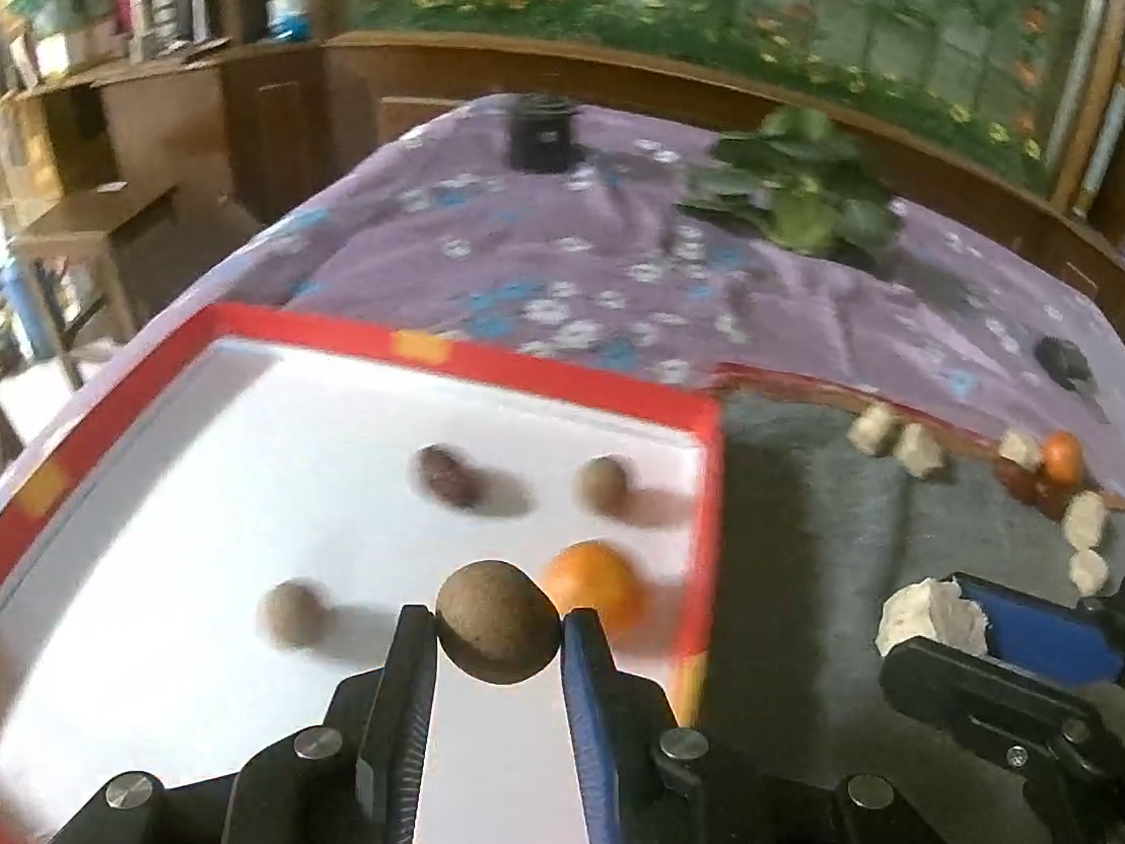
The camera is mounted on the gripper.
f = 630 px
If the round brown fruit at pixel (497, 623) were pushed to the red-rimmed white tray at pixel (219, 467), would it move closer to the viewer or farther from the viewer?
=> farther
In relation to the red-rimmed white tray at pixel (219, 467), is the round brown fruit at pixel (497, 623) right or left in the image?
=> right
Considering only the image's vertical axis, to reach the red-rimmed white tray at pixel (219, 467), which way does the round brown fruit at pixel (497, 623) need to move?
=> up
